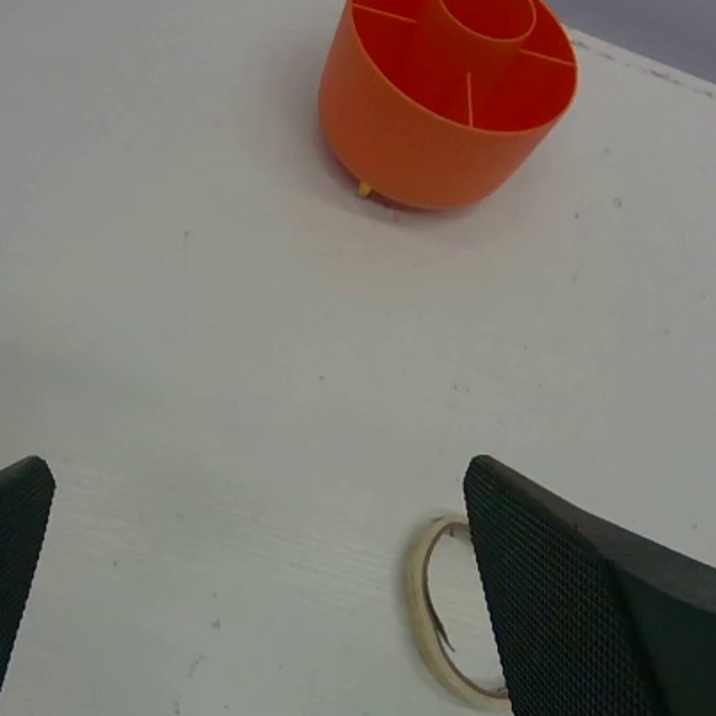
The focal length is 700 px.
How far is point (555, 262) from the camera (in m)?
0.484
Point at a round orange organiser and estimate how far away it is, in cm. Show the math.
Pixel: (448, 79)
Endpoints: (331, 52), (558, 117)
Span in the image = sqrt((558 - 331)**2 + (117 - 52)**2) = 236 px
Real span ~ 14.2 cm
Distance = focal length * real span / span in the image = 700 * 14.2 / 236 = 42.1 cm
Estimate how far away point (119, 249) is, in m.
0.422
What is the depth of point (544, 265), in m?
0.481
